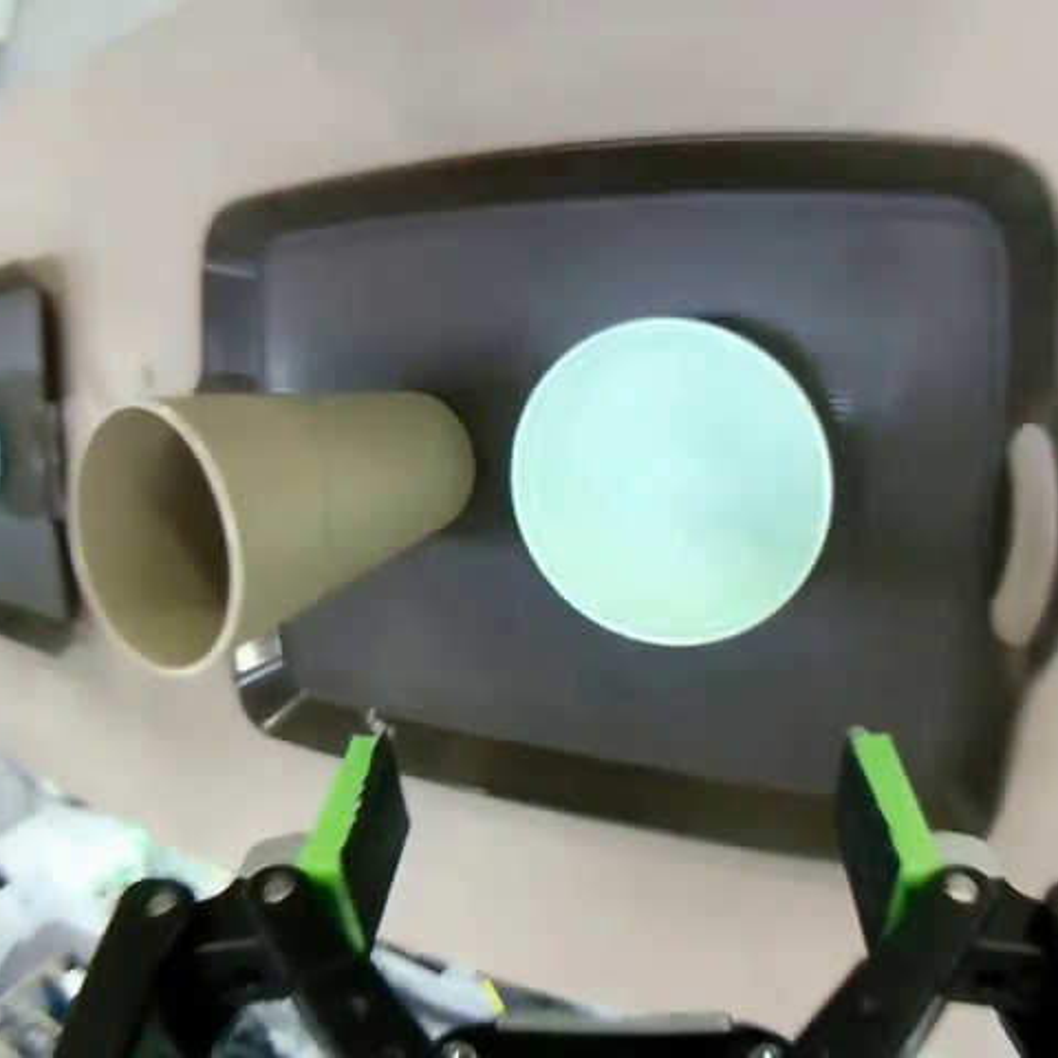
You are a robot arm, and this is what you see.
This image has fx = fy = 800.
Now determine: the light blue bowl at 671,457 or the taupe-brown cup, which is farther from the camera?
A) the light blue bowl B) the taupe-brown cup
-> A
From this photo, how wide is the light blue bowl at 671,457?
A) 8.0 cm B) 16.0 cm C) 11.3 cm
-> C
